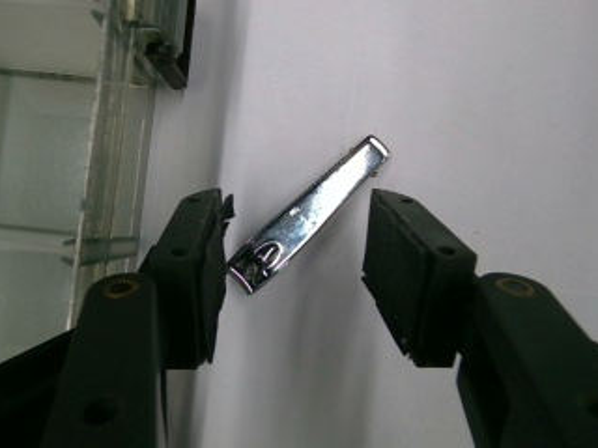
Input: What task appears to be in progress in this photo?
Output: Grasping a nail clipper
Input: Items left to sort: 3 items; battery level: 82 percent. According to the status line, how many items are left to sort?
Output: There are 3 items left to sort.
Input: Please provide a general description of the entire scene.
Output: A shiny silver nail clipper lies diagonally on a plain, pale surface between the black jaws of a gripper. Along the left side is a clear, transparent container or panel, with a dark and metallic object partly visible near the top.
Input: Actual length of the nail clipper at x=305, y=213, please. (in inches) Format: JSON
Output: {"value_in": 2.3}
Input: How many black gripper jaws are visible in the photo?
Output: Two jaws
